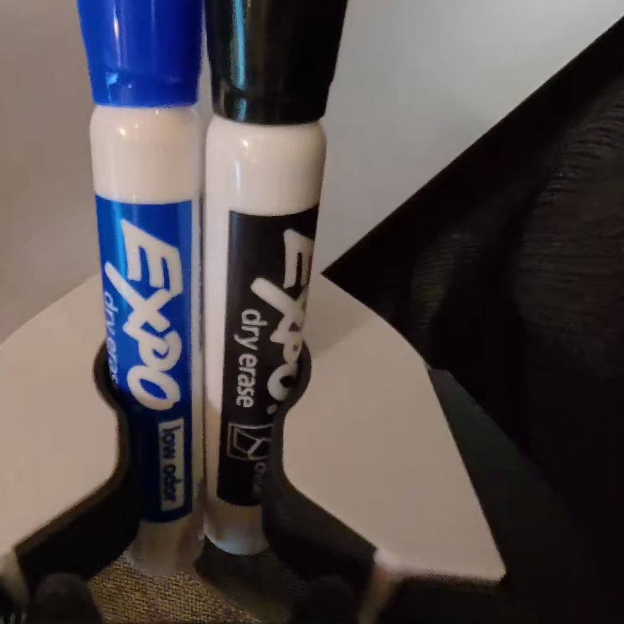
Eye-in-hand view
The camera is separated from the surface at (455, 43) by 21 cm.
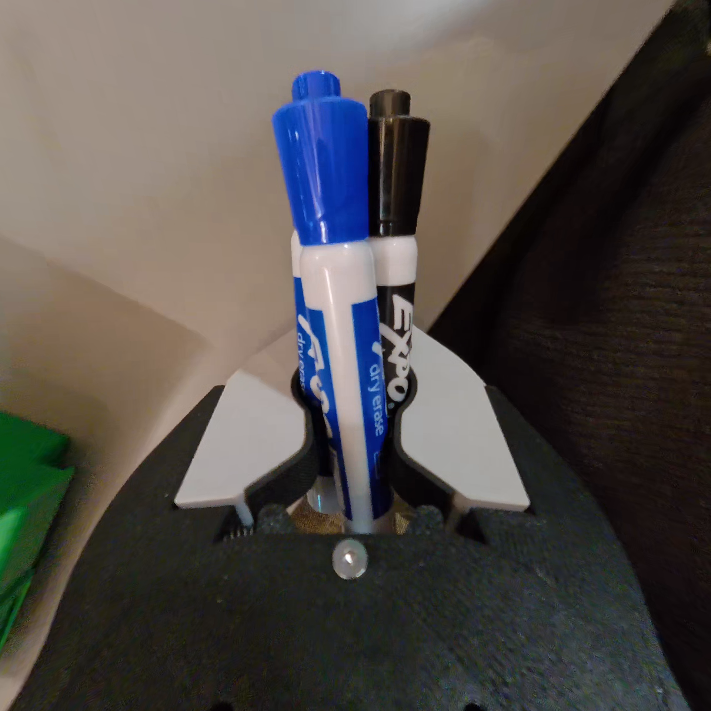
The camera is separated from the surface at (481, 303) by 19 cm.
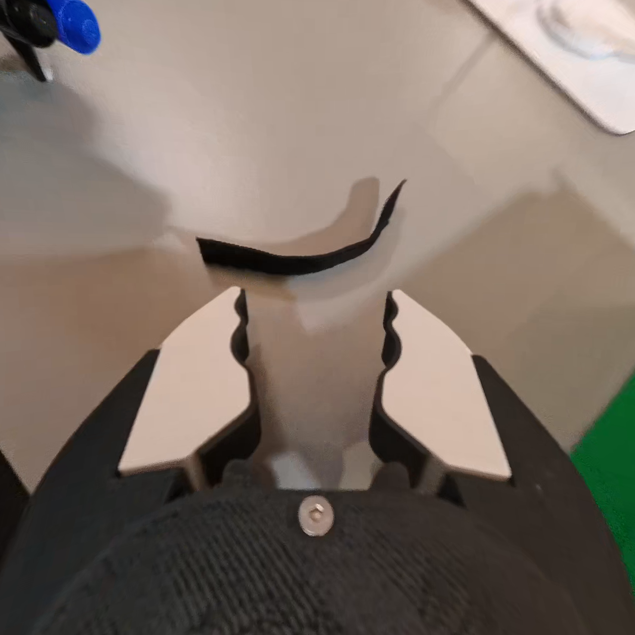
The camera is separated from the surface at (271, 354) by 17 cm.
